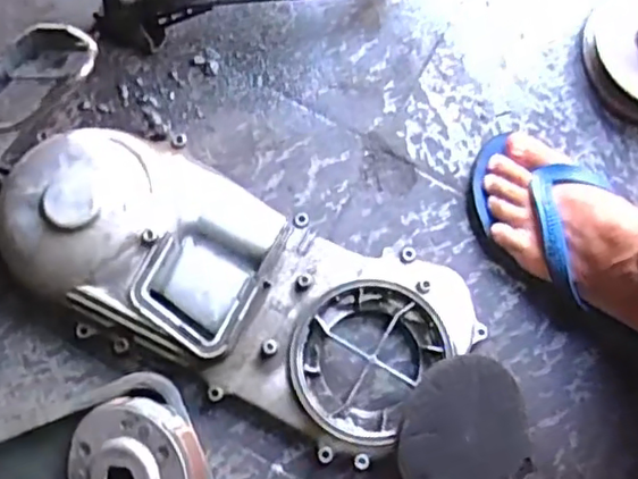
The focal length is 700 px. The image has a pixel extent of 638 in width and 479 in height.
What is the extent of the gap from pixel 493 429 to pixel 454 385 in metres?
0.06

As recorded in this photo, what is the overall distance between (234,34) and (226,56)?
2.4cm

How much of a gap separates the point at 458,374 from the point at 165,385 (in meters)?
0.24

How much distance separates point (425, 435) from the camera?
567 millimetres

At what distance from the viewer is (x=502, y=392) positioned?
59.6cm

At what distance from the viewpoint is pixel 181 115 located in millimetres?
670

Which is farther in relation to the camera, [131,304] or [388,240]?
[388,240]

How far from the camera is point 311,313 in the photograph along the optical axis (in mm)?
597

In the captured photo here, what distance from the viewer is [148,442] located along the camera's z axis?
545 millimetres

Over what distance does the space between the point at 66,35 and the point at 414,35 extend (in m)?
0.37

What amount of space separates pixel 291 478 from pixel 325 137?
313 millimetres

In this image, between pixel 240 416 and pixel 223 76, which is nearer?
pixel 240 416

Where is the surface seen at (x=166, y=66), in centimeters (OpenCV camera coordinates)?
(-14.9, -16.9, 68.3)

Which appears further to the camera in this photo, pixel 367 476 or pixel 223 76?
pixel 223 76

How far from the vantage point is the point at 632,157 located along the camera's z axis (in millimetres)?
665

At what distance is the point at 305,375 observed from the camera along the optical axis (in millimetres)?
598

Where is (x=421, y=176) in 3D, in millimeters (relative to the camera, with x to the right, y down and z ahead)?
(98, -60, 664)

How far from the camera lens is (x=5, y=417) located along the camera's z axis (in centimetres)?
61.0

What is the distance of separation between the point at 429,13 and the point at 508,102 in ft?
0.40

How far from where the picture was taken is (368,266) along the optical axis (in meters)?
0.62

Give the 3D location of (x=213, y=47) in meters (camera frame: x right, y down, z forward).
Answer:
(-0.103, -0.190, 0.688)
